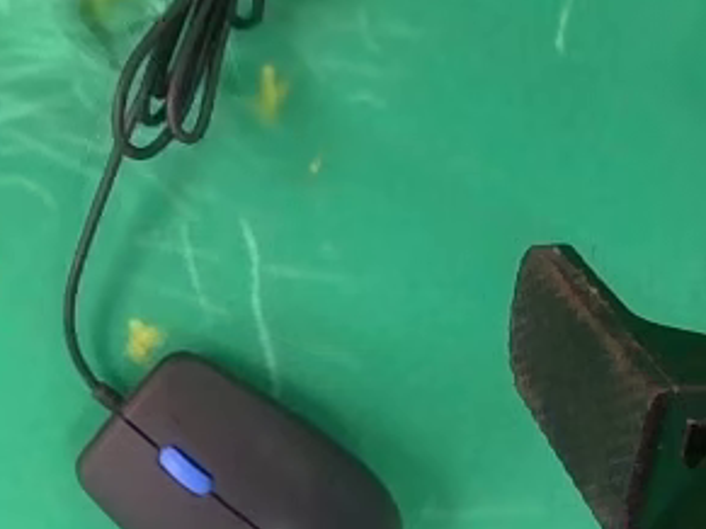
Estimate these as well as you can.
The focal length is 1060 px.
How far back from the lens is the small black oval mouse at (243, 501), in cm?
30.8 centimetres
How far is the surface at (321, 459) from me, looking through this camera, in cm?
32.0 centimetres
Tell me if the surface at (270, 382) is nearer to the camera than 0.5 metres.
Yes
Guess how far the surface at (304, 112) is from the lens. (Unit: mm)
297 millimetres
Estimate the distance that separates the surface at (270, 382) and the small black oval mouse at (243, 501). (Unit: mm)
37 millimetres
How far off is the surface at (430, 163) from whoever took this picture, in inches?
12.6 inches
